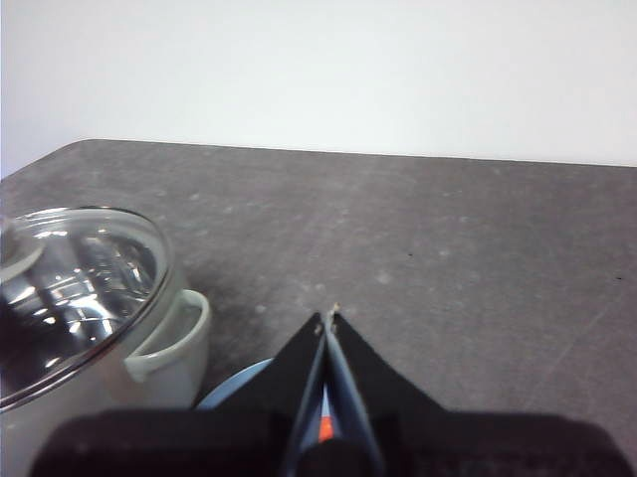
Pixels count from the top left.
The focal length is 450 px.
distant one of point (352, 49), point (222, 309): Point (352, 49)
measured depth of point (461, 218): 61 centimetres
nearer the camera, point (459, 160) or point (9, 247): Point (9, 247)
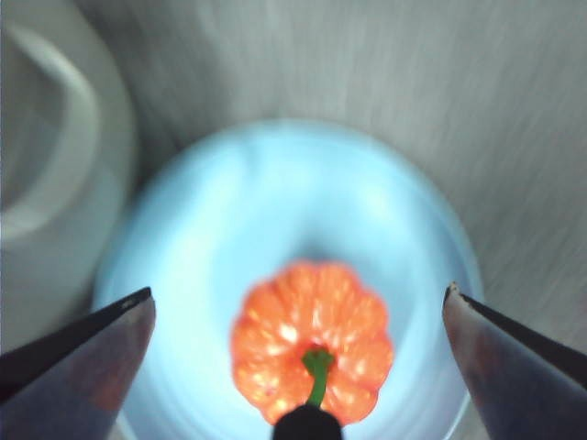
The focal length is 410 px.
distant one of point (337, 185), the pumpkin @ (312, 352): Point (337, 185)
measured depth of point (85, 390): 9 centimetres
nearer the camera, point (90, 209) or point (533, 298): Point (90, 209)
